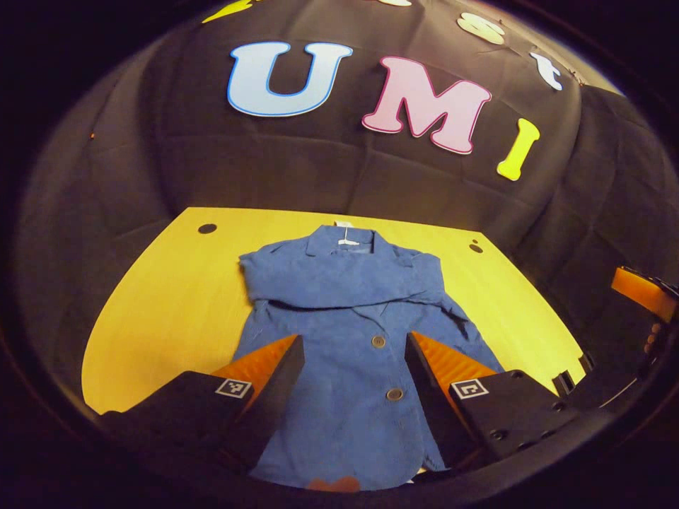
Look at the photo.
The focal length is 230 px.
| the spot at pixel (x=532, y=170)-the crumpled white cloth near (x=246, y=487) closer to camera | Not visible |
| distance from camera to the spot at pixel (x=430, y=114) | 48.1 cm |
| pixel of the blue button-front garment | (x=339, y=283) |
